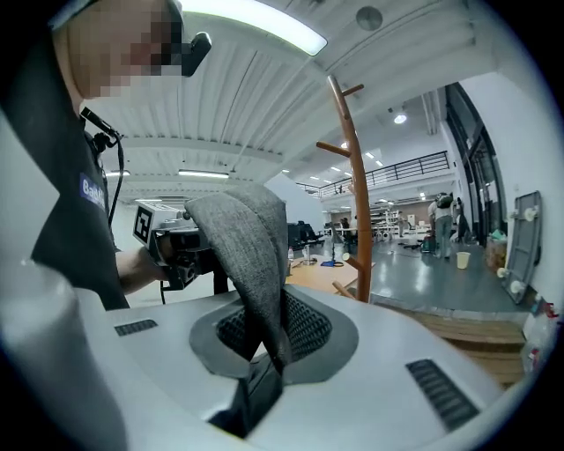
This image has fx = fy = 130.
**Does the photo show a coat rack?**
Yes.

